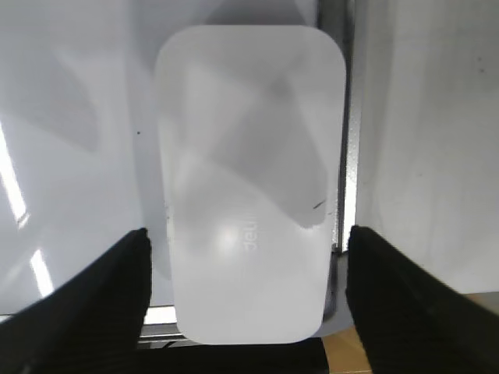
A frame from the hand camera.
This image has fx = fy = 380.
How much approach distance remains between the fingertips and the eraser at (249,183)?
Still 0.030 metres.
Tell me how to nudge the arm so it's aiming right at the eraser at (249,183).
0.001 metres to the right and 0.010 metres up, roughly.
